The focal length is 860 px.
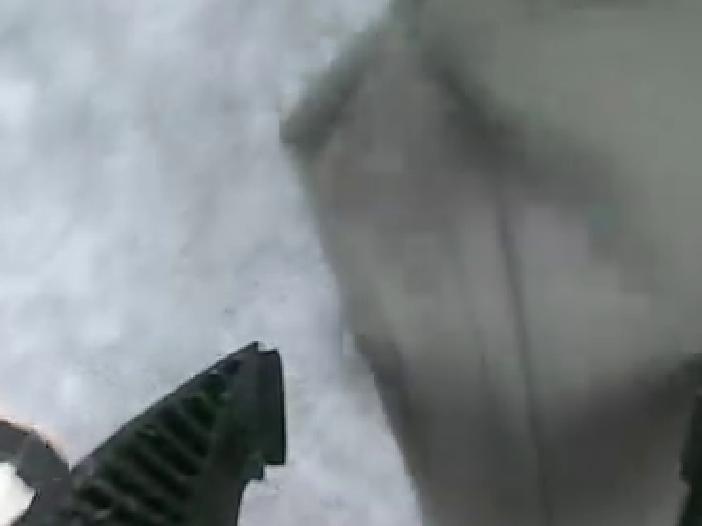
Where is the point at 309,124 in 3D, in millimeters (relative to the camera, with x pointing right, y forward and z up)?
(-5, 113, 18)

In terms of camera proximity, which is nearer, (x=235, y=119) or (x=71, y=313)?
(x=235, y=119)

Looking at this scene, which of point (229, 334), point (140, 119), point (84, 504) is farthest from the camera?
point (229, 334)

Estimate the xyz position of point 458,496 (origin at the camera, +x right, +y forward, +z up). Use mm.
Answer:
(19, 153, -41)

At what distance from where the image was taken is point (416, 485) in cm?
15.3

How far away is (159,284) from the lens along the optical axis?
0.134 metres

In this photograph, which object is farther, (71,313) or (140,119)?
(71,313)

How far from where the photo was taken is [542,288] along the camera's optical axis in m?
0.125

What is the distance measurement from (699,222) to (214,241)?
0.219 ft

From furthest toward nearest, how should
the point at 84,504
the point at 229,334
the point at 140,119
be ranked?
the point at 229,334 > the point at 140,119 > the point at 84,504

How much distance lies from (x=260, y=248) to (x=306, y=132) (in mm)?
21

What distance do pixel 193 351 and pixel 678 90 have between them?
82 mm

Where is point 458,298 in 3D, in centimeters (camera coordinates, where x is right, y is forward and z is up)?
(1.6, 12.7, -0.5)

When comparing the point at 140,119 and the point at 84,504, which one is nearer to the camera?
the point at 84,504

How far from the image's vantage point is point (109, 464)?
102mm

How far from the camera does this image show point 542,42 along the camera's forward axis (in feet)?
0.340

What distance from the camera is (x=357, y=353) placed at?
0.446 ft

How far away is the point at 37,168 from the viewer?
124 mm

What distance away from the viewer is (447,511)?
156mm

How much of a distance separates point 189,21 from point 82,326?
59 mm

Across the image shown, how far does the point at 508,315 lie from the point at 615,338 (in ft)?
0.052

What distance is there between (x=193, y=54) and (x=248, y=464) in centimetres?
5.6

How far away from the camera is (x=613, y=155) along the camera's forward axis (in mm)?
111
